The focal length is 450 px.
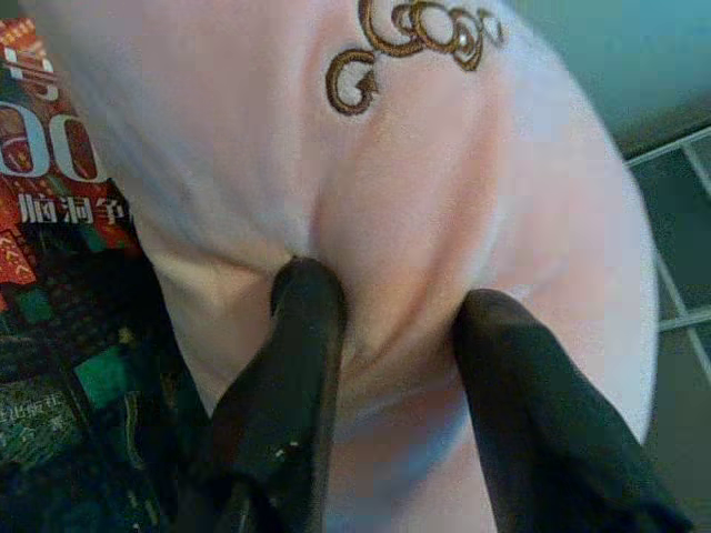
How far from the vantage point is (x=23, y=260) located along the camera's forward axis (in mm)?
128

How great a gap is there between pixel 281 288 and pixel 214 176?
0.088 feet

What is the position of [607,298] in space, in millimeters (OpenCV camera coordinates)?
(70, 9, 129)

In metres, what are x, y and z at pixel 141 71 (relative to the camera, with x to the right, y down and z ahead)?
(-0.041, -0.037, 0.086)

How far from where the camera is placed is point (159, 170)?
3.80 inches

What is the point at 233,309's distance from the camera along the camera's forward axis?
0.109 meters

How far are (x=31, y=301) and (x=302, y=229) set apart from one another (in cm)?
8.7

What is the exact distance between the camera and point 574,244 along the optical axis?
0.396 feet

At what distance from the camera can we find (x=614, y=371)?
13.1 cm

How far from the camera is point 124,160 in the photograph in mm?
100

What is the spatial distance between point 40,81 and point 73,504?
0.417ft

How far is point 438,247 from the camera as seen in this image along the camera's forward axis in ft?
0.298

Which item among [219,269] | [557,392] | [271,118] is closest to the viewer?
[557,392]

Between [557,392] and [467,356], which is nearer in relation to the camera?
[557,392]

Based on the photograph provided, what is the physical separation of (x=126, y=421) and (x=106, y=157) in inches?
3.11

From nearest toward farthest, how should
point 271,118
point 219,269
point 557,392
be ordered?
point 557,392, point 271,118, point 219,269

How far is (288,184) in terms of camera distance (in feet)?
0.301

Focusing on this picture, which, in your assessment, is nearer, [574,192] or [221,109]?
[221,109]

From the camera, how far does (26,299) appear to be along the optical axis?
126 mm

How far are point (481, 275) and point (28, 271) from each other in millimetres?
124

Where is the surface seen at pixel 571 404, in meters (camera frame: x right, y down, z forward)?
(0.029, 0.019, 0.063)
